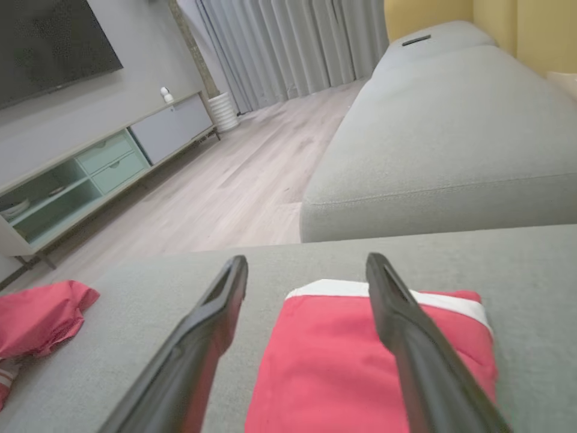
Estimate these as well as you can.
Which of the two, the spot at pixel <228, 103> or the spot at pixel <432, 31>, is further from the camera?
the spot at pixel <228, 103>

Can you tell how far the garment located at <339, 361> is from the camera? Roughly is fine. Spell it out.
eighteen centimetres

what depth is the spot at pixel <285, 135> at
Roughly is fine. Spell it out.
two hundred forty-nine centimetres

